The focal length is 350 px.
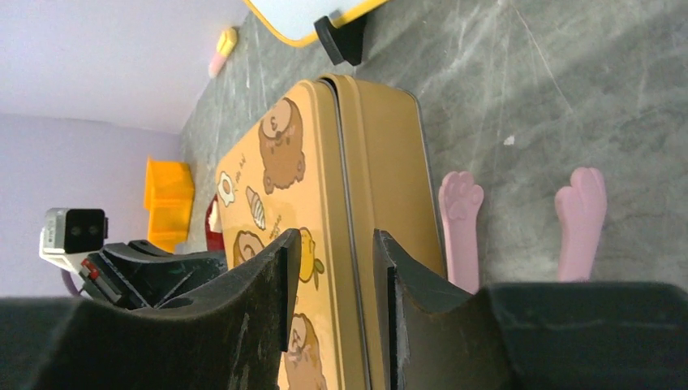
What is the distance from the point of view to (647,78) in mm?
122

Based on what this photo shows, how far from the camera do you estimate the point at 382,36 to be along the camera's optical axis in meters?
0.239

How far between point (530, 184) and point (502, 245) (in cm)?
3.2

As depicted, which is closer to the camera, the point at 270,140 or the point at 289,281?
the point at 289,281

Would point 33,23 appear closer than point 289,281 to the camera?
No

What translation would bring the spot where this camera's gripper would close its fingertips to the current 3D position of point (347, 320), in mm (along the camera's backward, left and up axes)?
(-3, -5, -36)

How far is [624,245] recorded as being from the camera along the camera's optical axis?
0.127 metres

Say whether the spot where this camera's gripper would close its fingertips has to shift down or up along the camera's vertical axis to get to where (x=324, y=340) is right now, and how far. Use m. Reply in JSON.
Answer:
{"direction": "down", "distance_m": 0.048}

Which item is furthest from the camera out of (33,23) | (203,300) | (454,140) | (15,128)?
(15,128)

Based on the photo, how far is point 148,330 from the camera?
44 millimetres

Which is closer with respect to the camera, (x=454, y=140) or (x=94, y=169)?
(x=454, y=140)

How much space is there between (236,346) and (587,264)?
11.9 cm

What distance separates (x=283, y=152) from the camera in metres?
0.189

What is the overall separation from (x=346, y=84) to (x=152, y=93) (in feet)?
2.093

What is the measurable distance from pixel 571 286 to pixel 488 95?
157 millimetres

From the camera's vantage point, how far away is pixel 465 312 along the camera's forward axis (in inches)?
1.64

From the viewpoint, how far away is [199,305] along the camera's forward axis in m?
0.071

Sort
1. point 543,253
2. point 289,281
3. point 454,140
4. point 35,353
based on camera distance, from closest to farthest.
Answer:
point 35,353 < point 289,281 < point 543,253 < point 454,140

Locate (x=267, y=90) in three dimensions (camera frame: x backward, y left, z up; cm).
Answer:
(-40.5, 9.5, 11.8)

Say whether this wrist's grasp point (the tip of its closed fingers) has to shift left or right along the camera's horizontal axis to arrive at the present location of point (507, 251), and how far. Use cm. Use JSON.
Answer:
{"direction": "right", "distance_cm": 8.0}

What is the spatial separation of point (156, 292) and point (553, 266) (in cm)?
31.7

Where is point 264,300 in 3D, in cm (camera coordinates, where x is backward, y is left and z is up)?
(-9.1, 2.2, -2.8)

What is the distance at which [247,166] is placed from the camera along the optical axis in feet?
0.774

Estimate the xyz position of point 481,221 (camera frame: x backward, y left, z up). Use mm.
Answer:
(-176, -66, -14)

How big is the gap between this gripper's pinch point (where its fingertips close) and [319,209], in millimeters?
18

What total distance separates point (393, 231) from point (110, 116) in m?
0.833

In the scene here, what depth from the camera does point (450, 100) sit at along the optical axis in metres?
0.192
